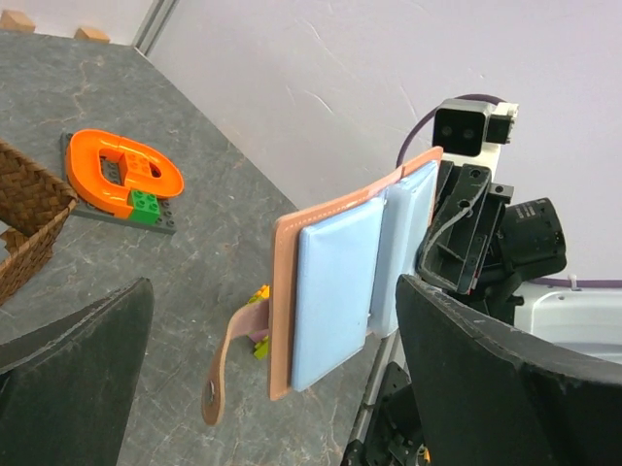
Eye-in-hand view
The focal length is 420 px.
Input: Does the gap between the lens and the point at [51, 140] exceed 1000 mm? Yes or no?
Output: no
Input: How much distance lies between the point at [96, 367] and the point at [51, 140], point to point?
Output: Straight line: 469 mm.
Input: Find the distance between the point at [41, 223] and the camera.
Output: I'd estimate 354 mm.
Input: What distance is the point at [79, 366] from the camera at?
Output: I'd say 91 mm.
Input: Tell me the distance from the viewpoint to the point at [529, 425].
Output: That's 72 mm.
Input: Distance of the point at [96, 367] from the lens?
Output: Roughly 100 mm from the viewpoint.
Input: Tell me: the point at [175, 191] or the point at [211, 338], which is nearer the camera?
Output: The point at [211, 338], it seems.
